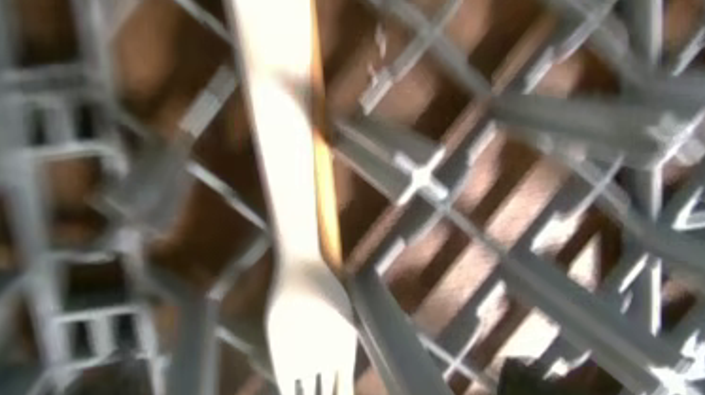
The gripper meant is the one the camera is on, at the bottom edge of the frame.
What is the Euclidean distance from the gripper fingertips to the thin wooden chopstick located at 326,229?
8.8cm
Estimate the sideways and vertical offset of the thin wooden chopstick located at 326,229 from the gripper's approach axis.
right: 0.1cm / down: 2.3cm
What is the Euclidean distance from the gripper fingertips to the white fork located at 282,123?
9.0cm
